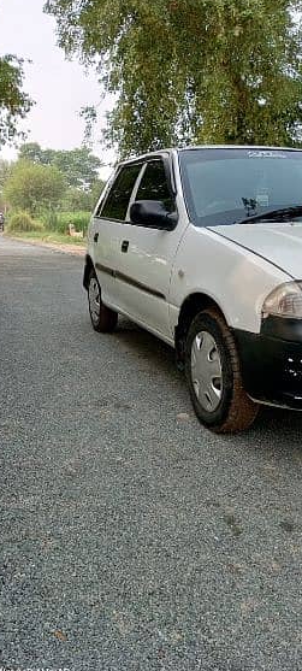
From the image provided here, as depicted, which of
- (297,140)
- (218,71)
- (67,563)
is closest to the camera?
(67,563)

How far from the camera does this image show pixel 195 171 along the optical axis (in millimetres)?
4058

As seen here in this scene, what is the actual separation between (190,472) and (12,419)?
1.25 metres

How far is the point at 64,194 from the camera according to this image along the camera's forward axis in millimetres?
69639

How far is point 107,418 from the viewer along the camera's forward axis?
3.62m

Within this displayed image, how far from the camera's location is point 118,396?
4.04 meters

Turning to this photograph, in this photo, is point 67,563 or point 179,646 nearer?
point 179,646

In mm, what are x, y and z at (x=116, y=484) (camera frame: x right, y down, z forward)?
(-167, 714, 2782)

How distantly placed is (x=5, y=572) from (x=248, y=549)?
932 millimetres

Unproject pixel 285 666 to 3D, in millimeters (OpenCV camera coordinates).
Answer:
(400, 982, 1736)

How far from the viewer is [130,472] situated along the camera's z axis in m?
2.91

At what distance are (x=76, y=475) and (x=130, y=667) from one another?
1.23 metres

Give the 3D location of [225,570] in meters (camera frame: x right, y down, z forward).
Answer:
(0.28, 0.87, 2.17)

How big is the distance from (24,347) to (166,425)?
2.33 m

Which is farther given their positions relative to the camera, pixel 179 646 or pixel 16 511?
pixel 16 511

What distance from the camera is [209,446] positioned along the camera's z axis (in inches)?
127

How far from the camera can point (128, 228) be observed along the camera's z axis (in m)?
4.78

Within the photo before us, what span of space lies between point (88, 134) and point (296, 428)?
41.3ft

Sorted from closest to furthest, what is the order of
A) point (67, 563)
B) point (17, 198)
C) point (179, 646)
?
point (179, 646)
point (67, 563)
point (17, 198)

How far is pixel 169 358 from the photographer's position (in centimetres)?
517

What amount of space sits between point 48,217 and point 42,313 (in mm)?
34011

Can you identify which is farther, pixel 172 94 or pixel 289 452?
pixel 172 94

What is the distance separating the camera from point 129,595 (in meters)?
2.02
